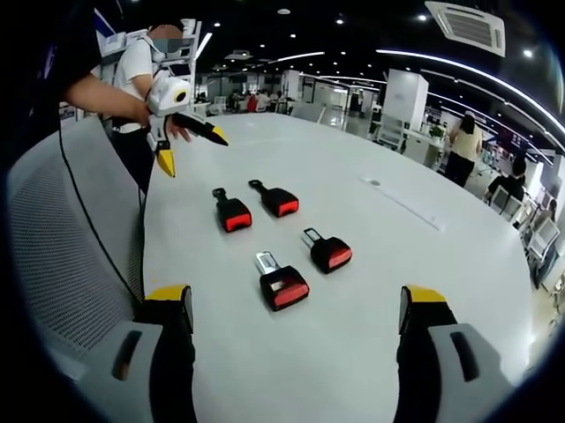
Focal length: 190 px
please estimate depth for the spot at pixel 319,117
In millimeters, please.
1442 mm
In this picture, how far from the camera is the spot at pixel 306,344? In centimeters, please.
17.1 cm
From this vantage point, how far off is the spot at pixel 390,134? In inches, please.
116.5 in
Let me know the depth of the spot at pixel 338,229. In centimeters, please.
35.2 cm
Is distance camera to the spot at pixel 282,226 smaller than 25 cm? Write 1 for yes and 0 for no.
0
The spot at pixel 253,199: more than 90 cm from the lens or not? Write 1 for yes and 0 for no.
0
